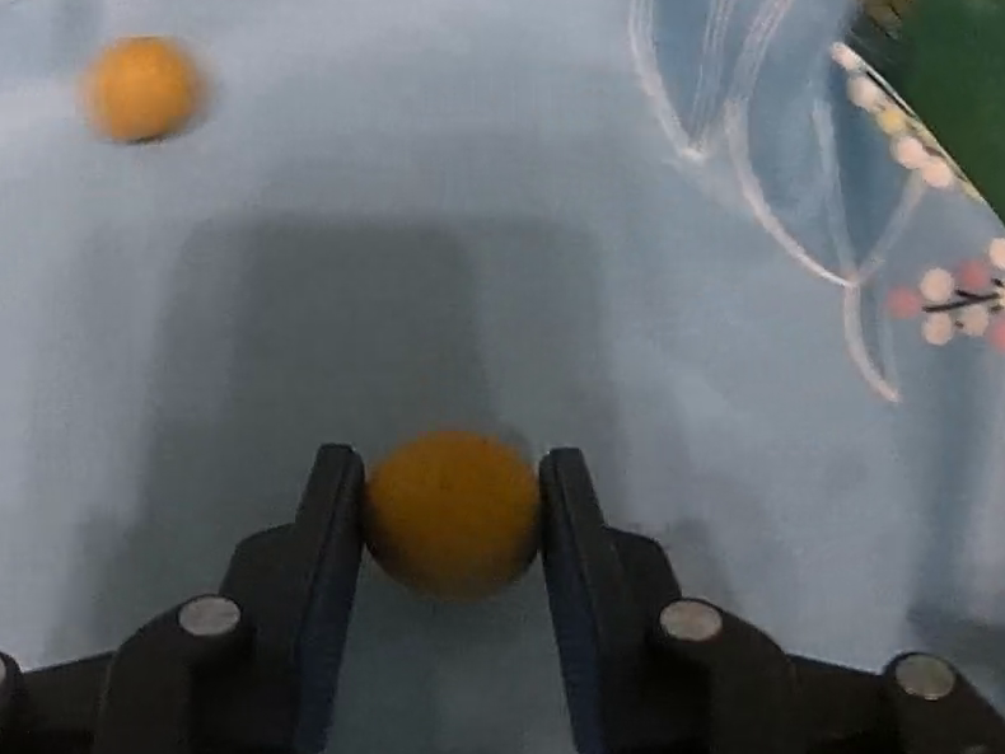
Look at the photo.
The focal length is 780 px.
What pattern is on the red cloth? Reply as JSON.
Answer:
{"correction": "The cloth is light blue, not red", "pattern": "white curved lines and pink and white dotted sprigs"}
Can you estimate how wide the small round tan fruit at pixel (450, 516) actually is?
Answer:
roughly 2.4cm
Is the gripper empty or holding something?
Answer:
The gripper is holding something between its jaws.
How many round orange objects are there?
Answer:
There are two round orange objects.
